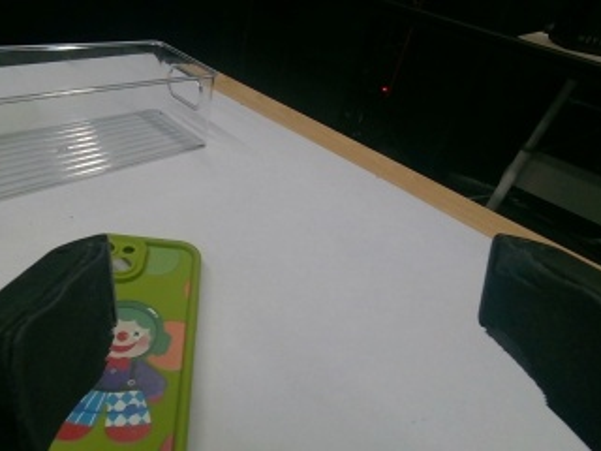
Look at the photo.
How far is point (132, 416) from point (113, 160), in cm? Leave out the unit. 23.8
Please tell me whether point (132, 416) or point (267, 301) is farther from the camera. point (267, 301)
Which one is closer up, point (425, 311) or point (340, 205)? point (425, 311)
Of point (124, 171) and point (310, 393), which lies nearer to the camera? point (310, 393)
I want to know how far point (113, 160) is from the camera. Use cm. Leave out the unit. 34.2
